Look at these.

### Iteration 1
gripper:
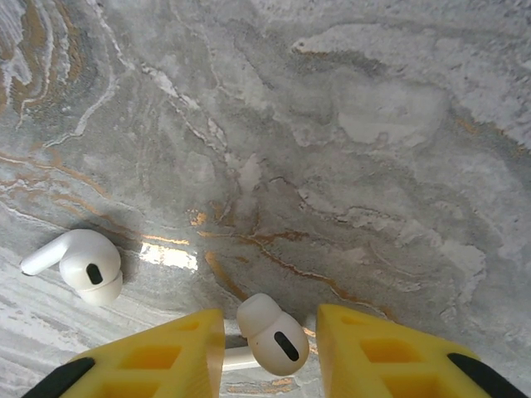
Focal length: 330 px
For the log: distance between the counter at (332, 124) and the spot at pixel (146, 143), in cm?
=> About 5 cm
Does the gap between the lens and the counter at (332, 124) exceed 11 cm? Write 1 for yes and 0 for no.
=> 0
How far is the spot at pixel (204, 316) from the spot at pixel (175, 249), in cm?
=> About 2 cm
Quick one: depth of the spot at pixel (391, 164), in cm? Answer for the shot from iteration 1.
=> About 8 cm

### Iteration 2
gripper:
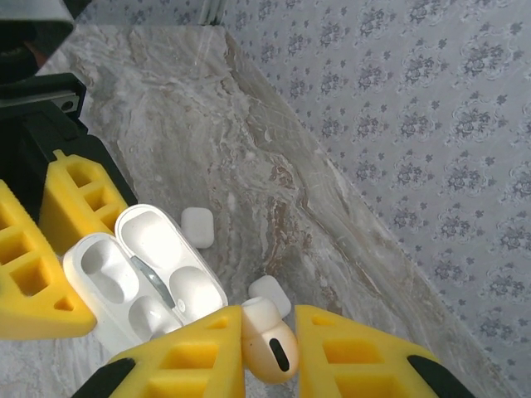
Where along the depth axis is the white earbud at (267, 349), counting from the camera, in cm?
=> About 8 cm
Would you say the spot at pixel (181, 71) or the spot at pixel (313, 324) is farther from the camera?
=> The spot at pixel (181, 71)
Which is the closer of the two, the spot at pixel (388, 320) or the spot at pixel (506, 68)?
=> The spot at pixel (506, 68)
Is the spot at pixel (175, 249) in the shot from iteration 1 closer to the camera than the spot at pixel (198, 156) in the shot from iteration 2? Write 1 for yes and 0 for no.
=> 1
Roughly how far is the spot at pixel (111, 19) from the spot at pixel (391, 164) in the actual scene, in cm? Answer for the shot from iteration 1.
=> About 8 cm
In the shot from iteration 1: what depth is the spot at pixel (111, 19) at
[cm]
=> About 8 cm
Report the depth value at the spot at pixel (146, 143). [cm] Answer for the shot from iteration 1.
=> About 9 cm
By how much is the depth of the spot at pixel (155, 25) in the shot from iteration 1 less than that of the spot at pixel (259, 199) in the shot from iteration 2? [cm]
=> 45 cm
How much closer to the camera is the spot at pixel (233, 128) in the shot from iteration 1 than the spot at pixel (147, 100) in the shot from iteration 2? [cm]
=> 47 cm
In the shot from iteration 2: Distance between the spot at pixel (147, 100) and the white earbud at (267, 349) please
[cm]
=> About 55 cm
